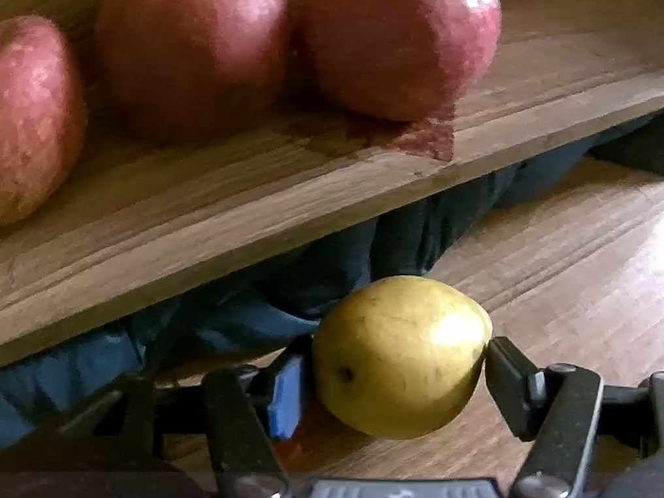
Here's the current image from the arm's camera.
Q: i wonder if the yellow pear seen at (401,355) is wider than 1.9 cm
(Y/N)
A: Y.
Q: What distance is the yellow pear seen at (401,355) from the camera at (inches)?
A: 4.7 in.
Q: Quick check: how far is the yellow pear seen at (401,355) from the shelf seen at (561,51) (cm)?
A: 16.2 cm.
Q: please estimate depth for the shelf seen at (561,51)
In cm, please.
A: 20.7 cm.
